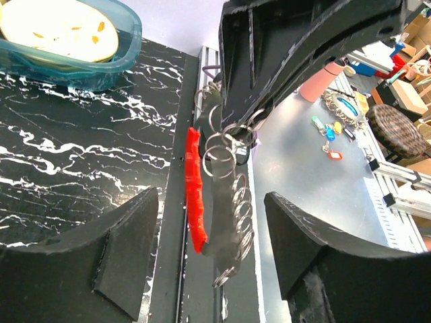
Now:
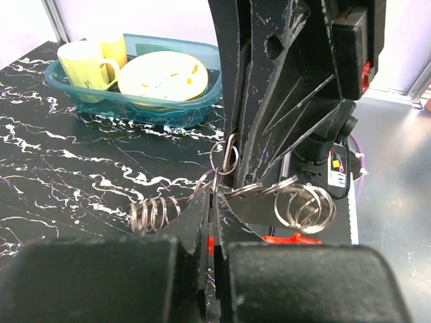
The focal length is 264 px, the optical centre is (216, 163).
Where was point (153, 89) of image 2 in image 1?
[51, 41]
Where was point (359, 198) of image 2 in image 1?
[255, 164]
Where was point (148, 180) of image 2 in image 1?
[57, 147]
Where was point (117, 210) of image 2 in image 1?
[21, 180]
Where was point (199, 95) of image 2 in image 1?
[109, 57]
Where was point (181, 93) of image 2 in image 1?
[87, 52]
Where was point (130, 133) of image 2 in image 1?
[25, 92]
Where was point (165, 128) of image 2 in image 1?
[70, 90]
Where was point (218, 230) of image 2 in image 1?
moved
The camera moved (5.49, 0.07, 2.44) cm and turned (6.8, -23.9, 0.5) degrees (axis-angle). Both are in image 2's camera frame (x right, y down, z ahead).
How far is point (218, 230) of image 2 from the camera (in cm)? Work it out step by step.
In image 1: it moved, so can't triangulate
Estimated depth ≈ 8.6 cm
